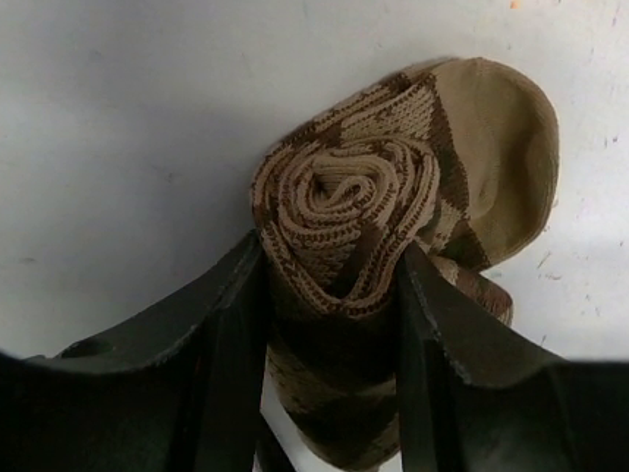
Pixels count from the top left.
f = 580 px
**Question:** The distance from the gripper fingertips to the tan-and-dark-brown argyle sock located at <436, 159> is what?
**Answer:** approx. 38 mm

